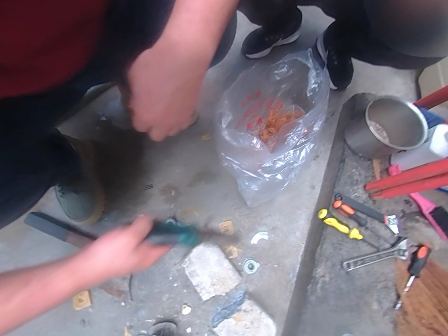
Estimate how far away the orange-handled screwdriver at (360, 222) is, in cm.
49.0
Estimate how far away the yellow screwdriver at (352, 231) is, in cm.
48.2
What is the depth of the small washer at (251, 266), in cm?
54.0
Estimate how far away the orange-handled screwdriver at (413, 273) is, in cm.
45.5
